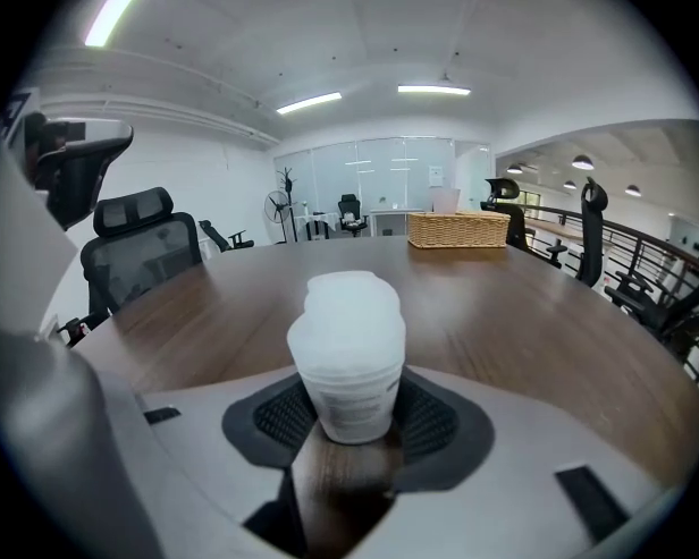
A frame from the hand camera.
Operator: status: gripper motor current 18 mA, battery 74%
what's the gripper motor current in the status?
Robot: The gripper motor current is 18 mA.
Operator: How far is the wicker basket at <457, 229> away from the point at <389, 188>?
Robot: 362.1 cm
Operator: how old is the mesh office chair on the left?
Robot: Can't tell the chair's age from a photo.
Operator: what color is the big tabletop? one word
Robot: Brown
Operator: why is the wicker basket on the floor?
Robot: It's not, it's on the table.
